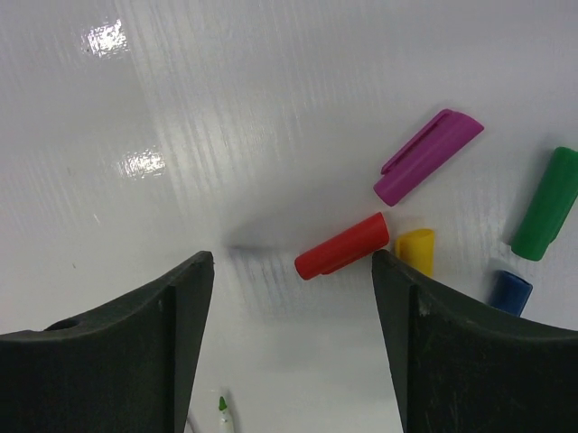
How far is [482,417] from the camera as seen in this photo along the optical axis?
6.7 centimetres

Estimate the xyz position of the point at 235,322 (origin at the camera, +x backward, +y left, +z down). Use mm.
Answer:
(-172, 29, 49)

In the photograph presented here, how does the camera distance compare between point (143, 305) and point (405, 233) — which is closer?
point (143, 305)

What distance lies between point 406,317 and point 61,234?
16.2cm

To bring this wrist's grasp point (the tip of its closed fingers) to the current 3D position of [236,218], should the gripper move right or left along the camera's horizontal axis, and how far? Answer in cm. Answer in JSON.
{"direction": "left", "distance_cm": 2.4}

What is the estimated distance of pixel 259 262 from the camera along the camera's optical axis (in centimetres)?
15.9

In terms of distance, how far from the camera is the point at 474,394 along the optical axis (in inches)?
2.61

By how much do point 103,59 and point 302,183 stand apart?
0.094 meters

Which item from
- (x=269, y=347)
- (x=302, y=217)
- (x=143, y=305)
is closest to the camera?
(x=143, y=305)

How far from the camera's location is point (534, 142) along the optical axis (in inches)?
4.97

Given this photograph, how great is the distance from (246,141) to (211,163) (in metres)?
0.018

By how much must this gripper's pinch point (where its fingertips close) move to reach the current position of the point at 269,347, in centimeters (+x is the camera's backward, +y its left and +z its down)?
(-2.4, 1.1, 4.6)

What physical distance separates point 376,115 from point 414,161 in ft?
0.073

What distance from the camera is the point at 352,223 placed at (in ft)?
0.480

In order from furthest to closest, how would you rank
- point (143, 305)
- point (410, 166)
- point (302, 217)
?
point (302, 217) → point (410, 166) → point (143, 305)

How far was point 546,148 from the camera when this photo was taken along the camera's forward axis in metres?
0.126

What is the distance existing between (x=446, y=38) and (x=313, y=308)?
11.9 cm

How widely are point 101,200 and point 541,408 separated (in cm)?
17.0

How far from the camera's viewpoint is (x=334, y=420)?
0.183 meters

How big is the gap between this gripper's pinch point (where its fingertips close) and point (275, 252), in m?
0.010

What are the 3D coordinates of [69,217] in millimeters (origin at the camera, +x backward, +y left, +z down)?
(-166, 107, -2)

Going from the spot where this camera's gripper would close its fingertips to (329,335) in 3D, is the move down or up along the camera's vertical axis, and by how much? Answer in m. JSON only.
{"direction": "down", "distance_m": 0.038}

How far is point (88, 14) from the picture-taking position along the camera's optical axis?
13.5 centimetres

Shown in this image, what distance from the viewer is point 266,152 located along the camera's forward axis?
142 millimetres

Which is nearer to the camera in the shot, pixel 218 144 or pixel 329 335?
pixel 218 144

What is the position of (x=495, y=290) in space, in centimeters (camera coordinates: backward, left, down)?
(-14.4, -8.2, 2.9)

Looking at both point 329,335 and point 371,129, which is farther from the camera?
point 329,335
